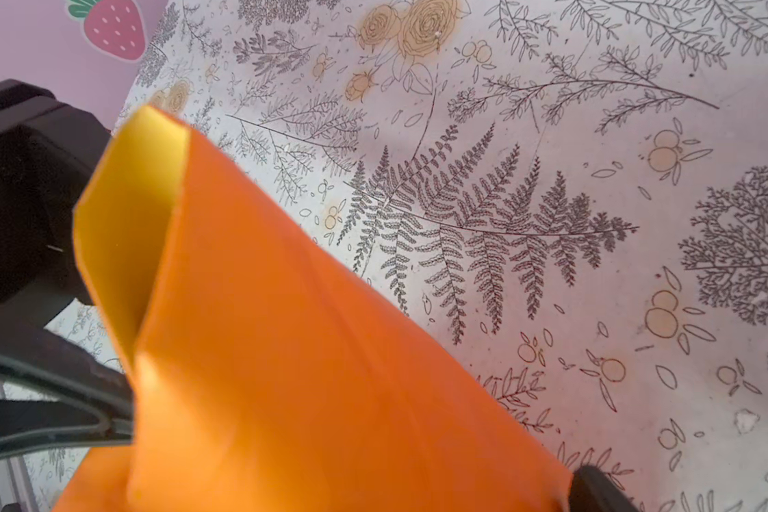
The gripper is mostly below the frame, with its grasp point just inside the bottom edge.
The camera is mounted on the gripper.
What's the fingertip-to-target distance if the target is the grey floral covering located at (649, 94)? 178 mm
